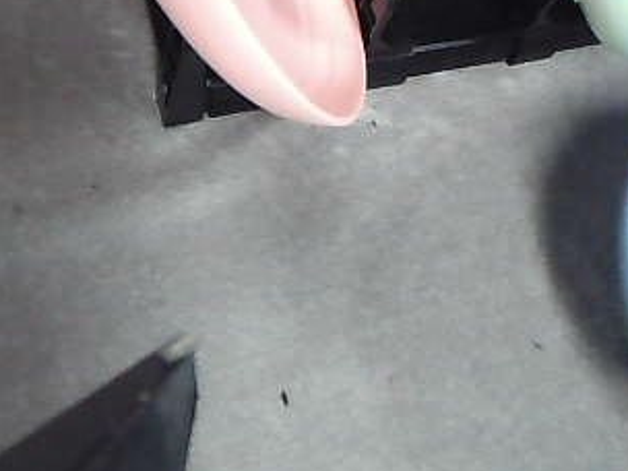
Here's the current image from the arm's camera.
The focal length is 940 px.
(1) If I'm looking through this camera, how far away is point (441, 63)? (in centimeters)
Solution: 41.3
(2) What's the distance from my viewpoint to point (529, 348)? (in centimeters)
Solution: 39.8
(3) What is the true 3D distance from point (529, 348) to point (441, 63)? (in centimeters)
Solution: 13.1
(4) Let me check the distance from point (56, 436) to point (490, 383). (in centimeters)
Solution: 30.8
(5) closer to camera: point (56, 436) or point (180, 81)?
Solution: point (56, 436)
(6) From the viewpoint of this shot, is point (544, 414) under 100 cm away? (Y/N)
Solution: Y
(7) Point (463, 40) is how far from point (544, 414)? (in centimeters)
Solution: 16.5
